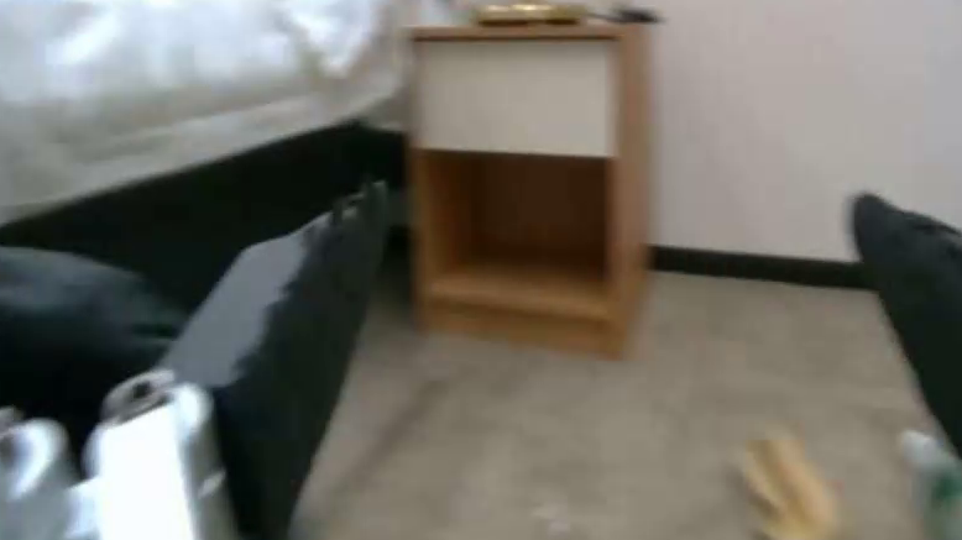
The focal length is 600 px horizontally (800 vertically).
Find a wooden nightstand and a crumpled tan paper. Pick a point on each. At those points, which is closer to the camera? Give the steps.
Wooden nightstand: at (529, 177), depth ≈ 138.2 cm
Crumpled tan paper: at (791, 507), depth ≈ 67.6 cm
Comparison: 67.6 < 138.2
Closer: crumpled tan paper
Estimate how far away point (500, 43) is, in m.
1.024
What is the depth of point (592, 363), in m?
1.070
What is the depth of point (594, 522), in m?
0.744
